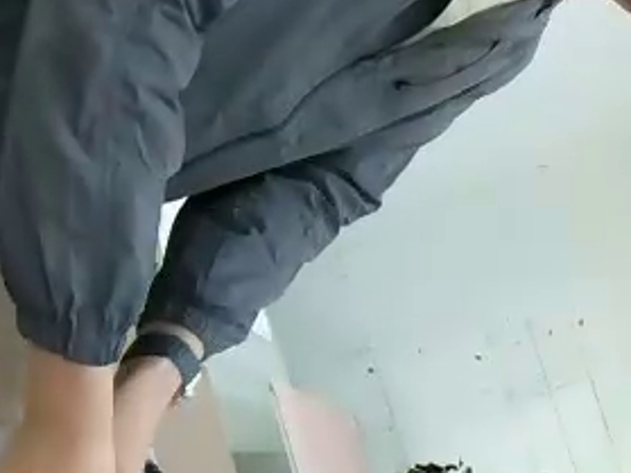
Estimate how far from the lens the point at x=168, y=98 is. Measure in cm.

Roughly 48.2 centimetres from the viewpoint.

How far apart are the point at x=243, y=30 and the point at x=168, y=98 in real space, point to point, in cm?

About 15.4 centimetres.

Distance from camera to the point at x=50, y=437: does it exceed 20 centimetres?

Yep

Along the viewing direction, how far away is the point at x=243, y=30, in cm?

The point at x=243, y=30 sits about 61.2 centimetres away.

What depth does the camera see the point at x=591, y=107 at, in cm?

The point at x=591, y=107 sits about 376.9 centimetres away.

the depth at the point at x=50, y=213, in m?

Somewhere near 0.450 metres.

